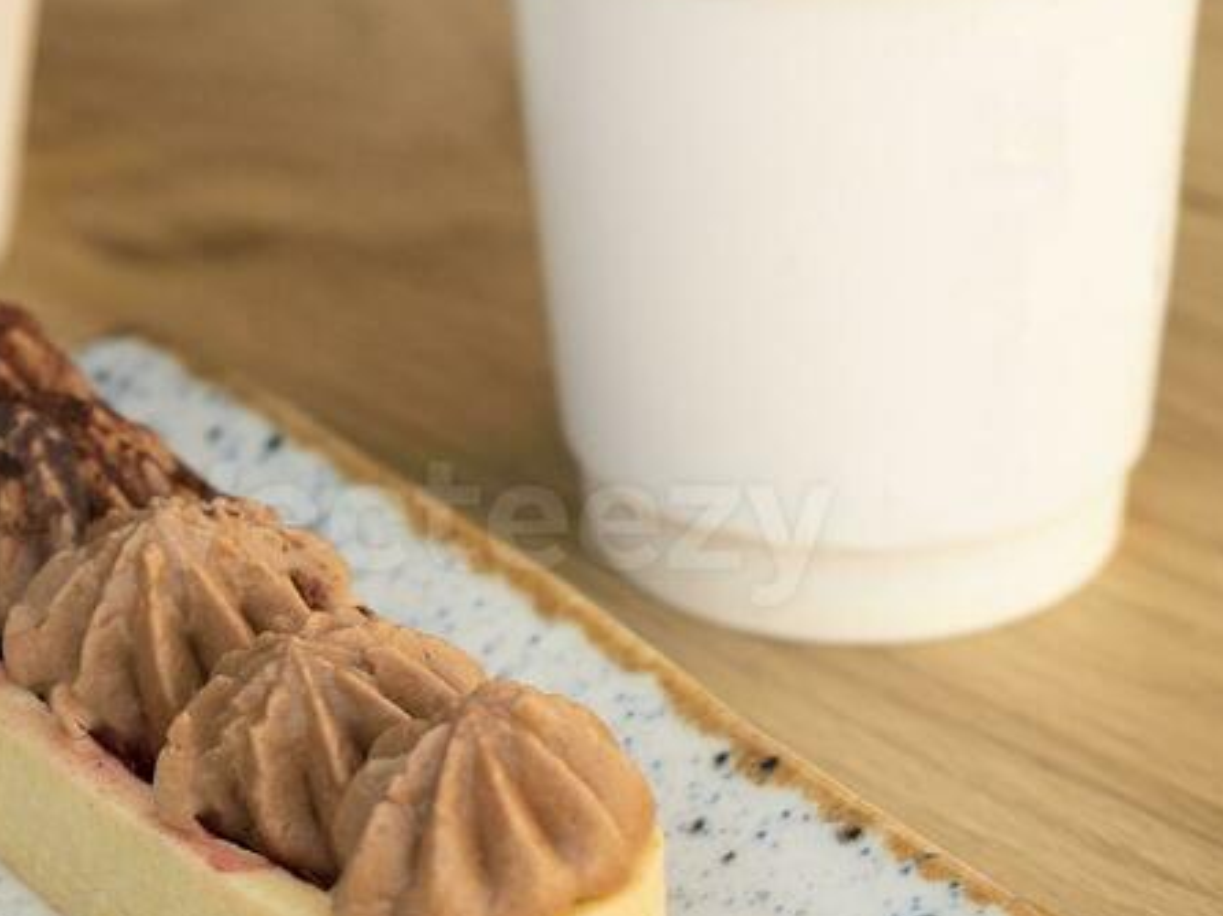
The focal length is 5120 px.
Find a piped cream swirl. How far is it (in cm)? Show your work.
Pixel: (163, 612)
Endpoints: (15, 681), (319, 536)
Size in the image = √((319 − 15)² + (681 − 536)²) = 337 px
True size ≈ 3.5 cm
Distance from the camera = focal length × true size ÷ size in the image = 5120 × 3.5 ÷ 337 = 53.2 cm
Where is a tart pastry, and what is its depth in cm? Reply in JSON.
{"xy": [231, 750], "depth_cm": 51.0}
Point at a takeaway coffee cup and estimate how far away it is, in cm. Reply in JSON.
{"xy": [862, 75], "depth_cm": 56.7}
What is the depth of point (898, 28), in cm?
56.4
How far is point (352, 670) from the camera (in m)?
0.514
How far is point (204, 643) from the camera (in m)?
0.530
